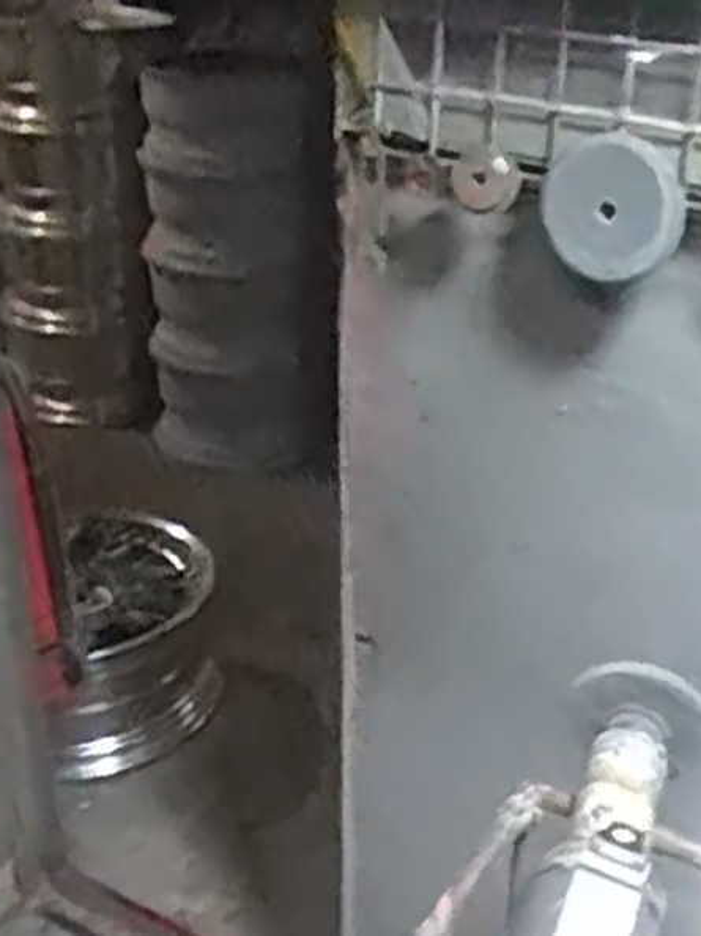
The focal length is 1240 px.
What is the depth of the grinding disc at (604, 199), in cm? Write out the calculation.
Opposite edges: (614, 131), (614, 284)
Actual span ≈ 11.6 cm
Apparent span = 284 − 131 = 153 px
Distance = focal length × actual span ÷ apparent span = 1240 × 11.6 ÷ 153 = 94.0 cm
